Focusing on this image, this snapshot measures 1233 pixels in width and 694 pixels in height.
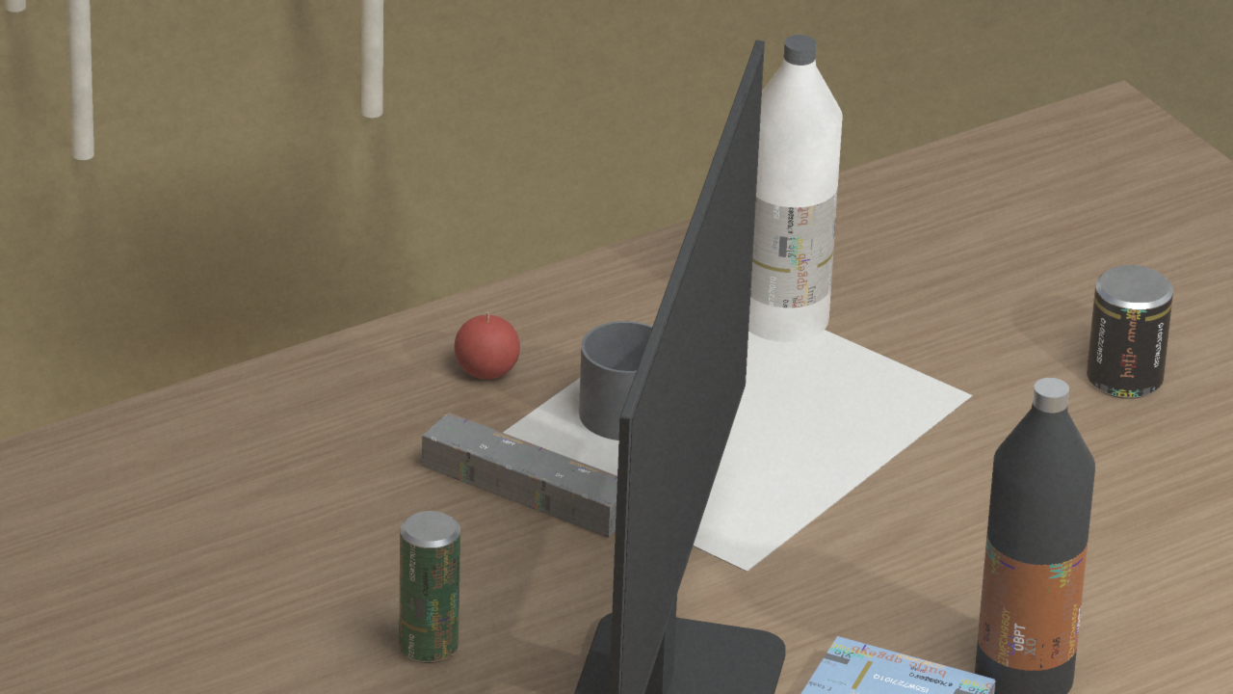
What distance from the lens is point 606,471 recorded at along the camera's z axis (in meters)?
4.783

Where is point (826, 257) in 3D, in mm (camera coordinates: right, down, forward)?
(202, -86, 4999)

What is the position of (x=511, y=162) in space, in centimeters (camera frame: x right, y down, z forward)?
(-13.3, -23.4, 658.5)

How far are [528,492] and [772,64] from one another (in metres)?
2.102

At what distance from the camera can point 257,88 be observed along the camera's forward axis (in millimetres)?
6714

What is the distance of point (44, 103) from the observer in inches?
262.45

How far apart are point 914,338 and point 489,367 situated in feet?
1.397

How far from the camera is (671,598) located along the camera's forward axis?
14.519 ft

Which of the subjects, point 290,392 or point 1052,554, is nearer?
point 1052,554

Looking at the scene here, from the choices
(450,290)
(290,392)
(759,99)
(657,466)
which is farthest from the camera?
(450,290)

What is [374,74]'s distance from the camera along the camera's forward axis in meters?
6.627

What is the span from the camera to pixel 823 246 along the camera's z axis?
4.986 metres

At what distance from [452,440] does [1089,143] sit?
888mm

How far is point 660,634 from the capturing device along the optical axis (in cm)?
438.5

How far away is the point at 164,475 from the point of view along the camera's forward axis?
482.0cm

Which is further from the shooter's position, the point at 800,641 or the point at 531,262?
the point at 531,262

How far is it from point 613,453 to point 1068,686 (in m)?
0.531
